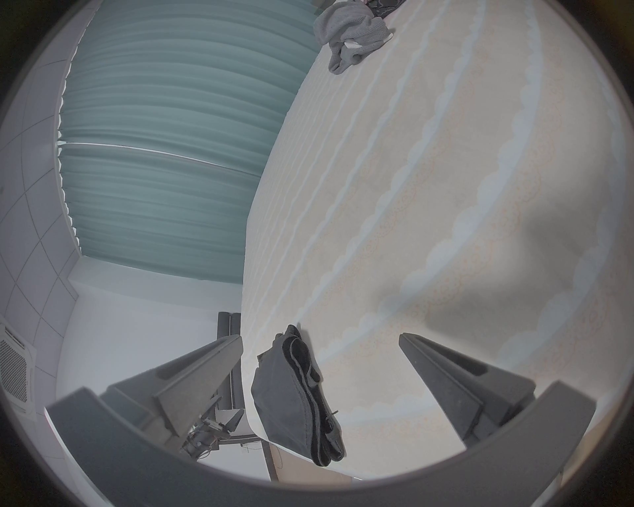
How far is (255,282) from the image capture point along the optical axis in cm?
60.8

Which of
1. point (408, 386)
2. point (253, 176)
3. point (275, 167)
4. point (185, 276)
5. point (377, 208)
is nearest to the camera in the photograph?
point (408, 386)

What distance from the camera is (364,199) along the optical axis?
18.0cm

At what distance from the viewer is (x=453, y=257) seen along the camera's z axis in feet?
0.31

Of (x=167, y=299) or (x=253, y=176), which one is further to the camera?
(x=167, y=299)

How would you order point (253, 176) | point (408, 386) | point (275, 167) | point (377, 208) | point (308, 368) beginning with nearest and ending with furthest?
point (408, 386)
point (377, 208)
point (308, 368)
point (275, 167)
point (253, 176)

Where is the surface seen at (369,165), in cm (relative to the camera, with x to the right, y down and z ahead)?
(6.2, -10.1, 17.9)

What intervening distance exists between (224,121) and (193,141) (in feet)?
1.01

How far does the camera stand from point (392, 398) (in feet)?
0.34

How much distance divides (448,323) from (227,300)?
253.1 cm

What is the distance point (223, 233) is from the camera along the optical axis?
1821 millimetres

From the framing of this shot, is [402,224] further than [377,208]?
No

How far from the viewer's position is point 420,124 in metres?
0.12

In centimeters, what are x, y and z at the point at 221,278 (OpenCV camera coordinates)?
(-138.7, 36.0, 229.6)

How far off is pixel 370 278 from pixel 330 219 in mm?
111

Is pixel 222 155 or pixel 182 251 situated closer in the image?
pixel 222 155

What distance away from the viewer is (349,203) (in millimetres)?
203

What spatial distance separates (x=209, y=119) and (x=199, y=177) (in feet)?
1.73

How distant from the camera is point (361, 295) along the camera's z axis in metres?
0.16

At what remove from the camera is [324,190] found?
0.863 feet

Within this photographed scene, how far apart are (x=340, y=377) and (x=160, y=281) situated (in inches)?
105.25

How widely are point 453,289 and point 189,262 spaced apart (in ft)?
8.43

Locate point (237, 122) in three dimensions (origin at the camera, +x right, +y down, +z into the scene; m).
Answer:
(-0.638, -1.059, 1.107)
